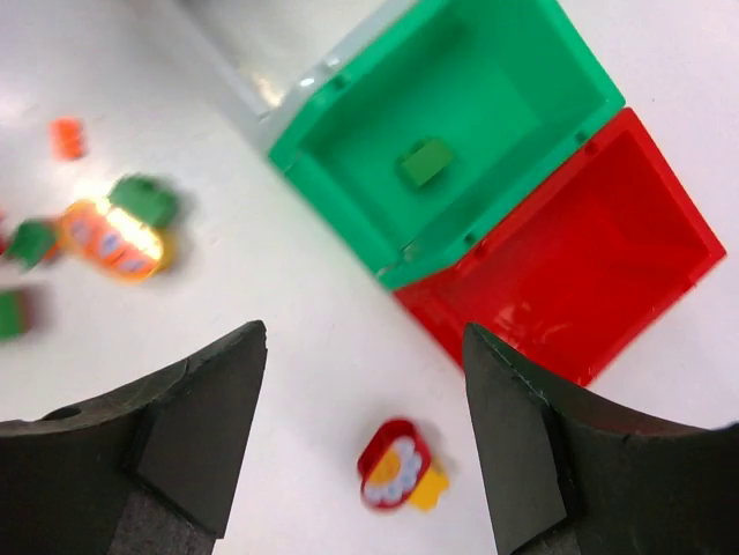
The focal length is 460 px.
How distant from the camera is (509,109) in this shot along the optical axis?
0.33 metres

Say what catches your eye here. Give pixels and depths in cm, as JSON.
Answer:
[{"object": "green bin", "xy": [348, 152], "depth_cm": 32.2}, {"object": "green brick", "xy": [426, 160], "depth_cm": 29.9}, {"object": "red bin", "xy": [577, 256], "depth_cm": 35.6}]

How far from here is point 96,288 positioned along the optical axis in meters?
0.31

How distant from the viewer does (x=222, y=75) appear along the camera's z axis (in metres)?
0.27

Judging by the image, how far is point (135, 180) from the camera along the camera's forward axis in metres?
0.28

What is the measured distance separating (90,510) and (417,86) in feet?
1.03

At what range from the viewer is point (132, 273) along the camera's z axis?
0.29m

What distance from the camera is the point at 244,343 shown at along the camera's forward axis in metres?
0.13

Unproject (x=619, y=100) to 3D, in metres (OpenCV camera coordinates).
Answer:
(0.142, -0.103, 0.264)

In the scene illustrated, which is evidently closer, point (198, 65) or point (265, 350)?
point (265, 350)

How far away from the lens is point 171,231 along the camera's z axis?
1.035ft

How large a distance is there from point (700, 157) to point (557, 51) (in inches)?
7.35

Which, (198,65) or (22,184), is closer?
(198,65)

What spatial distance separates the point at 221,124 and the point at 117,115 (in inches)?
2.65

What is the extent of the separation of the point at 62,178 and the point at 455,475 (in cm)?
36.6

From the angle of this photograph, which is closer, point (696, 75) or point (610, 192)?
point (610, 192)

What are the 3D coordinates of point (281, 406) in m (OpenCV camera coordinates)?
(-0.074, 0.099, 0.344)

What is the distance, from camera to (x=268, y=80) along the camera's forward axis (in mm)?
309
